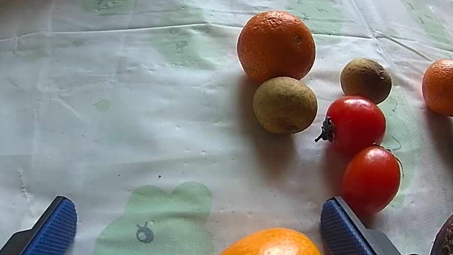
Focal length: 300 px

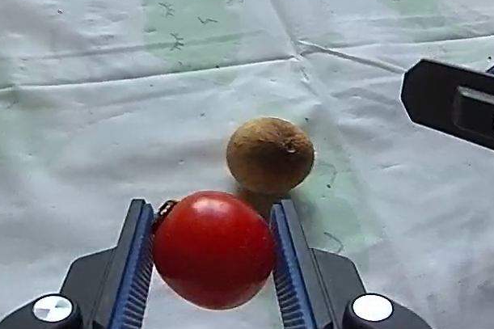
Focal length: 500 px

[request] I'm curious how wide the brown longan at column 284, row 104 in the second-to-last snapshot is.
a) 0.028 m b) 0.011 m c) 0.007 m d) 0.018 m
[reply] a
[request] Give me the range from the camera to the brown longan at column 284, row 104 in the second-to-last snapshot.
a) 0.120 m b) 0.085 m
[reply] a
